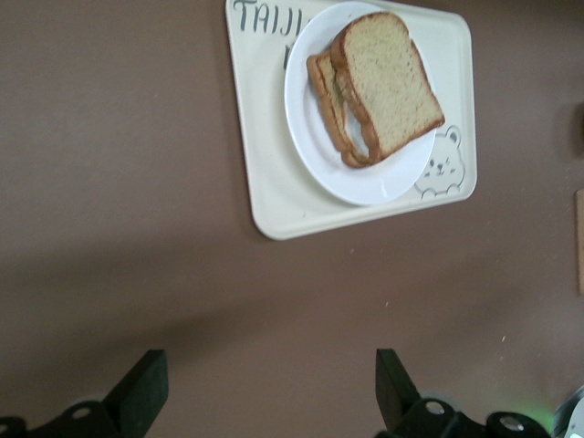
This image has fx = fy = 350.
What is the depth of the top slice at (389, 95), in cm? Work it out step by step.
True size ≈ 14.0 cm
Edge pixels: (357, 19), (409, 141)
Size in pixels = √((409 − 357)² + (141 − 19)²) = 133 px
Depth = focal length × true size / size in pixels = 350 × 14.0 / 133 = 36.8 cm
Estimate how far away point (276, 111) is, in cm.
37.1
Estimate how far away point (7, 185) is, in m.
0.26
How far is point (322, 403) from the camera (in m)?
0.43
